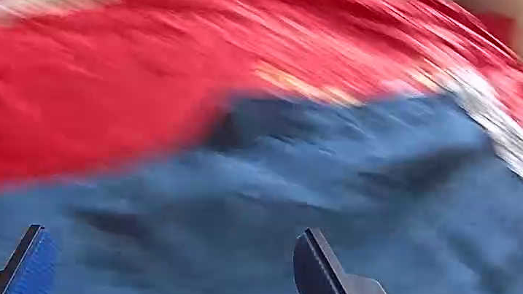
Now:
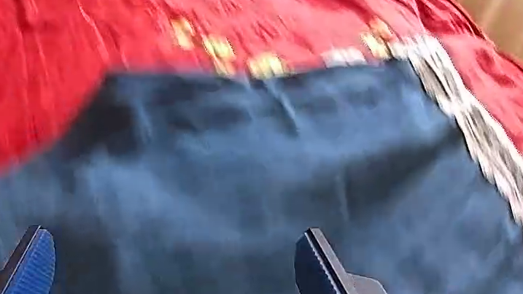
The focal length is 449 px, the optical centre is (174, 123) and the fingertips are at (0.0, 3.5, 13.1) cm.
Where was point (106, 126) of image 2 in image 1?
[218, 136]
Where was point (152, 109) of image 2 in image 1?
[252, 124]
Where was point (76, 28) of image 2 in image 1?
[188, 68]
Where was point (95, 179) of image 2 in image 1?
[211, 168]
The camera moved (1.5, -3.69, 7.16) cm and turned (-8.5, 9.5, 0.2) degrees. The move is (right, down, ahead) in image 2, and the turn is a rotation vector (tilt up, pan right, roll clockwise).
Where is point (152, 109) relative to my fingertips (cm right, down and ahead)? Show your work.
Match in image 1: (252, 124)
Lens distortion: small
Corrected for the turn = (252, 124) rotated by (8.5, -9.5, -0.2) degrees = (177, 57)
Parallax in y = 57 - 109 = -52 px
Pixels from centre = 57 - 123 = -66 px
Depth = (focal length · move down - pixels from centre · move ahead) / parallax = (449 · (-3.69) - (-66) · 7.16) / (-52) = (-1656.81 - (-472.56)) / (-52) = -1184.25 / (-52) = 22.8 cm
Right of the camera = (x - centre x) · depth / focal length = (152 - 174) · 22.8 / 449 = -1.1 cm
Down from the camera = (y - centre y) · depth / focal length = (109 - 123) · 22.8 / 449 = -0.7 cm
From the fingertips = (right, down, depth) - fingertips = (-1.1, -0.7, 22.8) - (0.0, 3.5, 13.1) = (-1.1, -4.2, 9.7) cm
If I closed now, would that point be between the fingertips? no
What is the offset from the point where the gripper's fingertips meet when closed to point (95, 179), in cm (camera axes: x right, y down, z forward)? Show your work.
Match in image 1: (211, 168)
Lens distortion: small
Corrected for the turn = (211, 168) rotated by (8.5, -9.5, -0.2) degrees = (136, 101)
Parallax in y = 101 - 179 = -78 px
Pixels from centre = 101 - 123 = -22 px
Depth = (focal length · move down - pixels from centre · move ahead) / parallax = (449 · (-3.69) - (-22) · 7.16) / (-78) = (-1656.81 - (-157.52)) / (-78) = -1499.29 / (-78) = 19.2 cm
Right of the camera = (x - centre x) · depth / focal length = (95 - 174) · 19.2 / 449 = -3.4 cm
Down from the camera = (y - centre y) · depth / focal length = (179 - 123) · 19.2 / 449 = 2.4 cm
From the fingertips = (right, down, depth) - fingertips = (-3.4, 2.4, 19.2) - (0.0, 3.5, 13.1) = (-3.4, -1.1, 6.1) cm
If I closed now, would that point be between the fingertips? no
